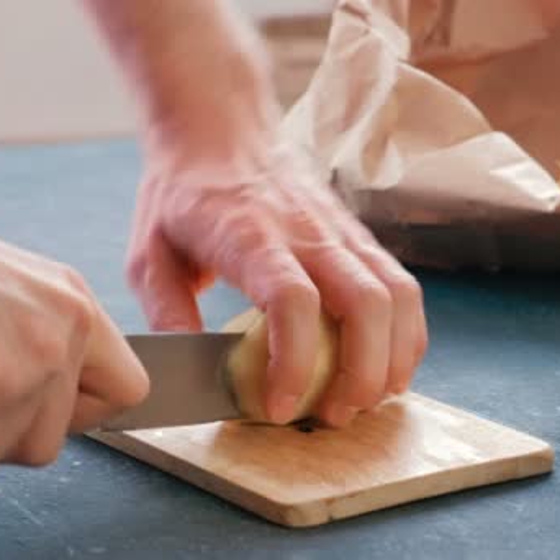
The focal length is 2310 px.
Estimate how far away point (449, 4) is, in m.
1.629
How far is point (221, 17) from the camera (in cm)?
144.1
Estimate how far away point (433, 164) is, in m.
1.480
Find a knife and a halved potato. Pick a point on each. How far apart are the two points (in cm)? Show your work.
Knife: at (180, 380), depth ≈ 119.6 cm
Halved potato: at (257, 364), depth ≈ 119.8 cm
Difference across the image ≈ 4.1 cm
Depth difference = 119.8 − 119.6 = 0.2 cm
Straight-line distance = √(difference across the image² + depth difference²) = √(4.1² + 0.2²) = 4.1 cm
